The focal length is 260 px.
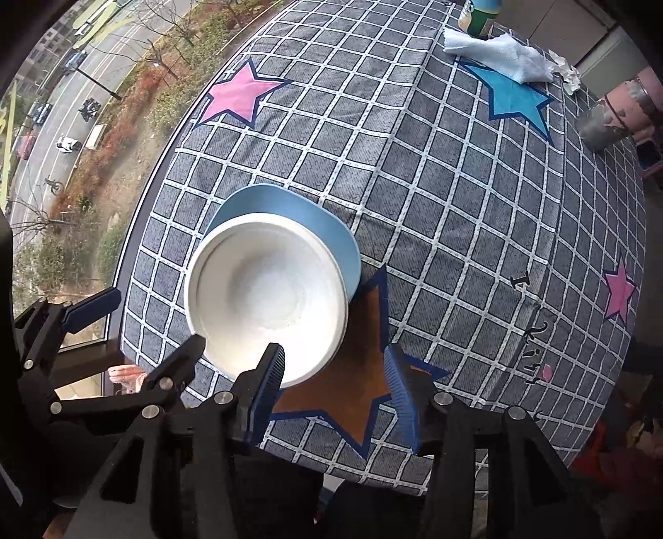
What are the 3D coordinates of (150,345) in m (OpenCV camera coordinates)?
(-0.228, 0.077, 0.250)

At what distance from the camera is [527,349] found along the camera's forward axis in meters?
0.22

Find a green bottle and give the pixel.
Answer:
[480,16]

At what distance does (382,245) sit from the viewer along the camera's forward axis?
0.763 ft

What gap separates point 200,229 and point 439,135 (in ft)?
0.91

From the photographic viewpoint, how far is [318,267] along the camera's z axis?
17.8cm

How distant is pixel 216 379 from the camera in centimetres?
24.6

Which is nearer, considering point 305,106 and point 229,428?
point 229,428

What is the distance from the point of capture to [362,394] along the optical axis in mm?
237

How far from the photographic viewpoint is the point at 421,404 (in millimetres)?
74

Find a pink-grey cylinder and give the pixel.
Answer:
(617, 116)

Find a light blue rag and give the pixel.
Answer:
(497, 54)

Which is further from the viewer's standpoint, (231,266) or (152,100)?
(152,100)

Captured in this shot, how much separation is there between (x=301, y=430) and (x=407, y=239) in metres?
0.22

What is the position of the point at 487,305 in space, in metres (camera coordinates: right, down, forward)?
(0.156, 0.023, 0.226)

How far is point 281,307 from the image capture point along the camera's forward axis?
0.21m

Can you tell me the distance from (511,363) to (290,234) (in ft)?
0.87

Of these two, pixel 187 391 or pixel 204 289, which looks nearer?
pixel 204 289

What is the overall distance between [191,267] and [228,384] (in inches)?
5.52

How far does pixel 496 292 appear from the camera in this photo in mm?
225
